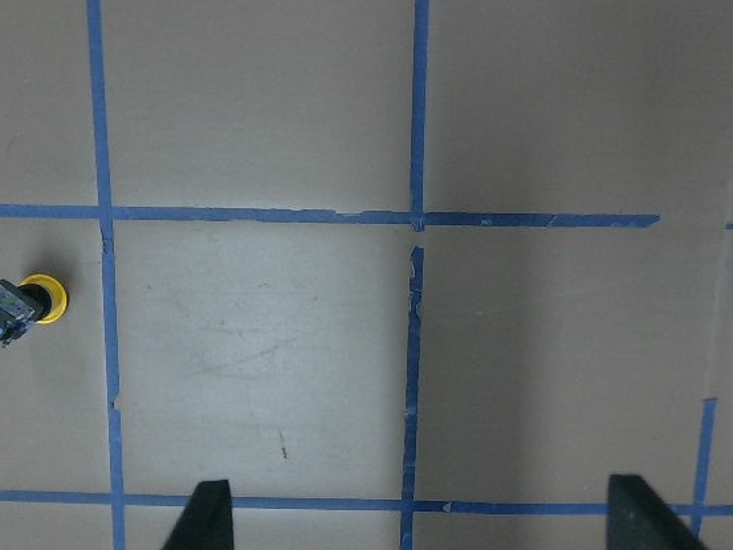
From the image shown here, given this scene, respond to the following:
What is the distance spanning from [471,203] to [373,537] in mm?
286

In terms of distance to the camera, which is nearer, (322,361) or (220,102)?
(220,102)

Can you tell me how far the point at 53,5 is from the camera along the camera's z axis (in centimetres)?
43.5

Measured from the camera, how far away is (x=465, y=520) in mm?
514

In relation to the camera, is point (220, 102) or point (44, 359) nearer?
point (220, 102)

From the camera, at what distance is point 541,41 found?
43.9cm

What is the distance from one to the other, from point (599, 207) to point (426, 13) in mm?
191

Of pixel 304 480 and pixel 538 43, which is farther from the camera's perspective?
pixel 304 480

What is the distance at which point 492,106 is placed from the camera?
0.45 meters

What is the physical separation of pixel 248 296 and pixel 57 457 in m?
0.21

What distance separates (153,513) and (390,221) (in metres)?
0.31

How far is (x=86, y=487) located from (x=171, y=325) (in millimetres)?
157

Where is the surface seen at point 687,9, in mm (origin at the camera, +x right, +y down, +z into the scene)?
(227, -188, 433)

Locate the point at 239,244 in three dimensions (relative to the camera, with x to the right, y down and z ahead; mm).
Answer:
(-96, -23, 470)

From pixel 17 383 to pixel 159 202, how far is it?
18.7 cm

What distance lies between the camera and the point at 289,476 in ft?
1.67

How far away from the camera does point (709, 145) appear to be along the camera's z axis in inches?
17.81

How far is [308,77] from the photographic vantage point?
445 millimetres

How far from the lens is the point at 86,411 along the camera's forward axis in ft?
1.63

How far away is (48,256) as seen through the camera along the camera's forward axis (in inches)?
18.63

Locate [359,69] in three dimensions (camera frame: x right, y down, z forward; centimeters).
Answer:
(-0.5, -14.8, 44.3)
